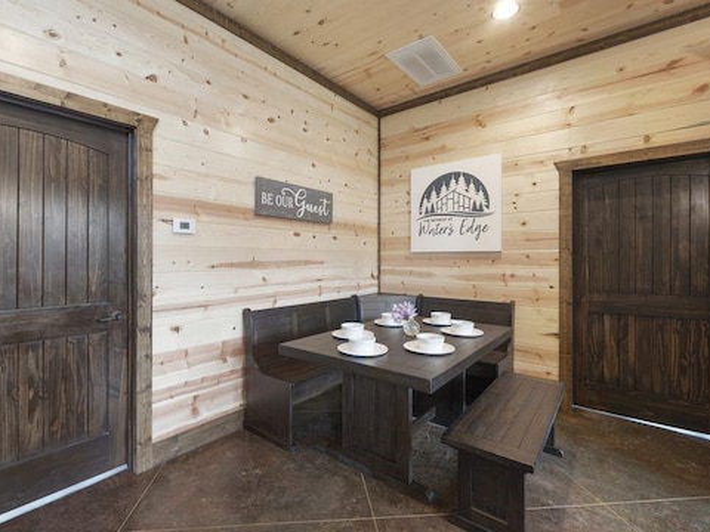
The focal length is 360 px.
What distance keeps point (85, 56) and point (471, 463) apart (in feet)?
9.38

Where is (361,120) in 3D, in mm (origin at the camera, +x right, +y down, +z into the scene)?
(53, -1596, 3921)

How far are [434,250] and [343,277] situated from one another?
0.97 meters

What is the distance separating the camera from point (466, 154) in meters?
3.59

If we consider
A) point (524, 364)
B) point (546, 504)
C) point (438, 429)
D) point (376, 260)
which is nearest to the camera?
point (546, 504)

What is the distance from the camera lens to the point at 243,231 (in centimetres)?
266

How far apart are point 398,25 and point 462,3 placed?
452mm

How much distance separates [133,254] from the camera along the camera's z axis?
206 cm

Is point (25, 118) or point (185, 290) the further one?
point (185, 290)

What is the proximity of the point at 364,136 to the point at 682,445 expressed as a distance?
367 centimetres

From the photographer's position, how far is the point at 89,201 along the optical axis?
75.2 inches

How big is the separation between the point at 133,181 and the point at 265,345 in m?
1.47

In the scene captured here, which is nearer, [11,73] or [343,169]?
[11,73]

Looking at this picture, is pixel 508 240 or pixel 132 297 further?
pixel 508 240

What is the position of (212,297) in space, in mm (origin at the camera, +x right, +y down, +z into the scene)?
(-1017, 224, 2448)

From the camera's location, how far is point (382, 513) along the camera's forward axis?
1.80 m

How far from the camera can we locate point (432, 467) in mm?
2229

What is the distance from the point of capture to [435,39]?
113 inches

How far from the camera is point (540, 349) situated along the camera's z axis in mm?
3233

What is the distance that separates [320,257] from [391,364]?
182 cm

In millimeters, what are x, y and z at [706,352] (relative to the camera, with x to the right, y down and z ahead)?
(2545, 631, 2805)

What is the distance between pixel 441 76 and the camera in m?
3.42

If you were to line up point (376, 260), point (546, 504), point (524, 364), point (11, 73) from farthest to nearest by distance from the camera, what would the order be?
point (376, 260) > point (524, 364) > point (546, 504) > point (11, 73)
